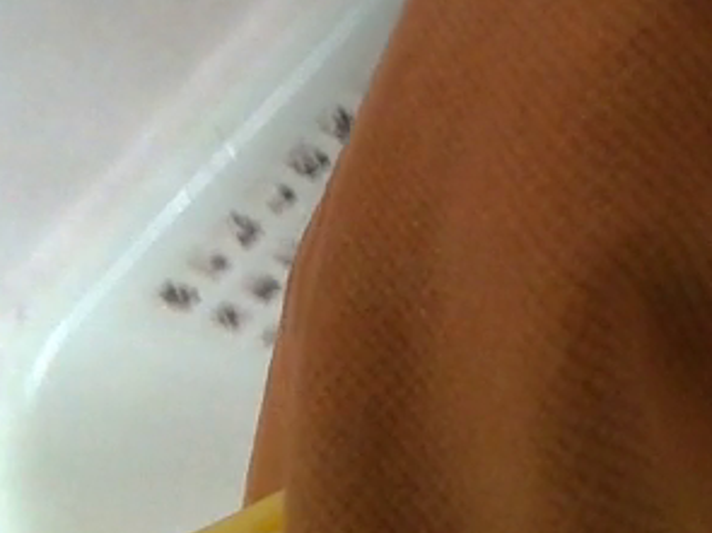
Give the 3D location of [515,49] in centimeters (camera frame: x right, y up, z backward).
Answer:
(1.3, 1.7, -7.4)

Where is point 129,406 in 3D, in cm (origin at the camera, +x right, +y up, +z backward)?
(-4.7, -2.9, -21.2)

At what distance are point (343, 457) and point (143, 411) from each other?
0.150 metres

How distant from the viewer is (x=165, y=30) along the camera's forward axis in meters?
0.172

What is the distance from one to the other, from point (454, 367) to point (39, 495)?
155mm

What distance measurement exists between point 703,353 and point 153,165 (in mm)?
144

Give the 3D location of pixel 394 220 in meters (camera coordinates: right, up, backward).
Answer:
(0.003, 0.004, -0.076)

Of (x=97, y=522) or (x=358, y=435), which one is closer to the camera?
(x=358, y=435)

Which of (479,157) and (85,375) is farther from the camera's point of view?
(85,375)

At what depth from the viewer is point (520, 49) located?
0.073 meters

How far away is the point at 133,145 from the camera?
0.190m

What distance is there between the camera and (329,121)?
185 mm

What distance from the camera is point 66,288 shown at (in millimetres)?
206

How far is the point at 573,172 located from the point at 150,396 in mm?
162

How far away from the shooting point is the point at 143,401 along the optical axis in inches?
8.41

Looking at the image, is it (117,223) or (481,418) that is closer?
(481,418)

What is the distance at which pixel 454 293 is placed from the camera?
0.236 feet

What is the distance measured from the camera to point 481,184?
0.238 feet

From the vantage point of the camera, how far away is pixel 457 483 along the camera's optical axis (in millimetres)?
68

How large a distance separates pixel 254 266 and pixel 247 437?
0.135 feet

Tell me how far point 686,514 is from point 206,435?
165 mm
